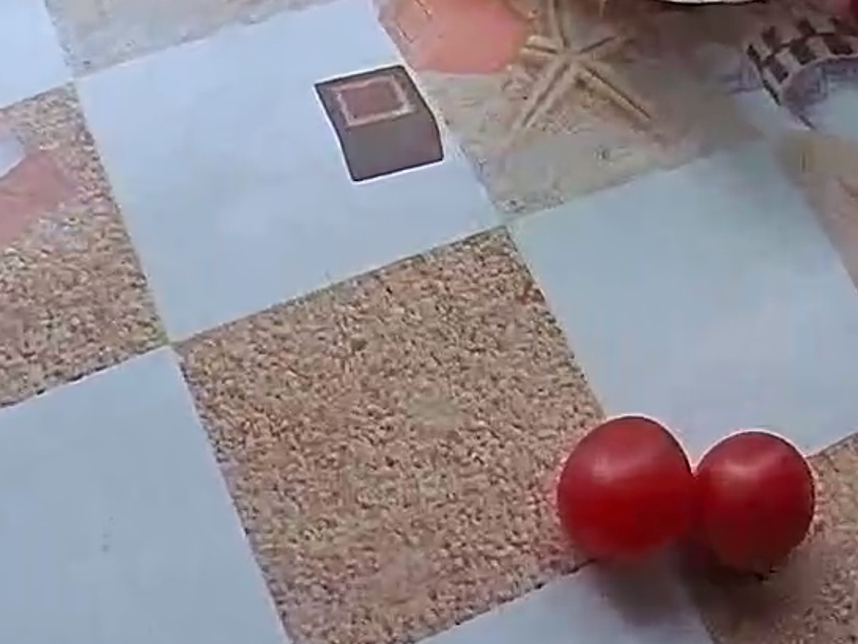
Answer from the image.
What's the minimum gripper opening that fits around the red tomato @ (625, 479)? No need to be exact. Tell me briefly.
The real width of the red tomato @ (625, 479) is roughly 2 centimetres.
